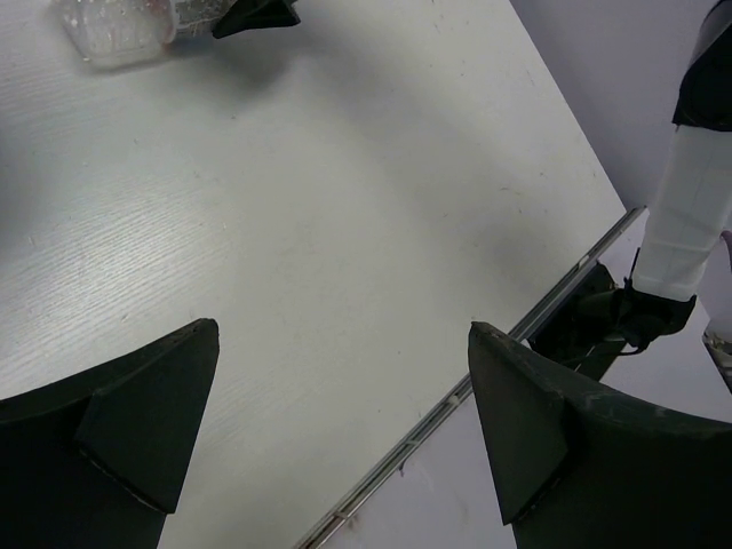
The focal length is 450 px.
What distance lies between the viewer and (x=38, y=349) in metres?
0.31

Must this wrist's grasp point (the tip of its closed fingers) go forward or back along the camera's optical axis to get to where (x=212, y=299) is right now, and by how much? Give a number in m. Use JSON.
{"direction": "forward", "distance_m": 0.223}

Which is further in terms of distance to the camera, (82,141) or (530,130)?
(530,130)

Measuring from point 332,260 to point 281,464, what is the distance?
188 millimetres

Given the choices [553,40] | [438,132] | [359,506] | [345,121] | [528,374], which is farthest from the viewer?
[553,40]

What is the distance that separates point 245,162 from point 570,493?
1.283 feet

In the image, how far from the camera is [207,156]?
1.303ft

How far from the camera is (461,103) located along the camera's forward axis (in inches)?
22.69

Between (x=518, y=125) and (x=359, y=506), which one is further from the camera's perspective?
(x=518, y=125)

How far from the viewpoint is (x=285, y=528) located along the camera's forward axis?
1.186 ft

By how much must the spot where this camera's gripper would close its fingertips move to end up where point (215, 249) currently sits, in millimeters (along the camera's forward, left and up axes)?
(234, 116, 42)

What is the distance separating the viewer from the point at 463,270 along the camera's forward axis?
0.52 m

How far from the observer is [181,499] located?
331 millimetres

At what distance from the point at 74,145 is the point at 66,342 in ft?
0.50

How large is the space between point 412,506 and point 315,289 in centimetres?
22.1

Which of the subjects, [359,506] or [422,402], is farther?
[422,402]

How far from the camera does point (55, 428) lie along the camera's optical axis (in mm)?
71

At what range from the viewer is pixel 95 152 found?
1.158ft

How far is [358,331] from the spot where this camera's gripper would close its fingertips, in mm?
285

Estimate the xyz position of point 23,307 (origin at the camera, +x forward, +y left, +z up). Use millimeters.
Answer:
(309, 232, -20)

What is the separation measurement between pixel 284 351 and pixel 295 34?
0.33m

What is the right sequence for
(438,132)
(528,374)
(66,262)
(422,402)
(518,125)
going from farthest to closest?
1. (518,125)
2. (438,132)
3. (422,402)
4. (66,262)
5. (528,374)

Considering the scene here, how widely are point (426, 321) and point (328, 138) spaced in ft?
0.71

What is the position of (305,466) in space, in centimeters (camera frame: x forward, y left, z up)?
(38.0, 4.4, -15.9)

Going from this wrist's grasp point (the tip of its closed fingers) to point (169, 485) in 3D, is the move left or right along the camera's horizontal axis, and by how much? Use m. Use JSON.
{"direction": "left", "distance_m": 0.043}

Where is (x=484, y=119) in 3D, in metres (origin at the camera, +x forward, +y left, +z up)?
(0.591, -0.168, 0.211)

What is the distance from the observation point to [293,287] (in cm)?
41.0
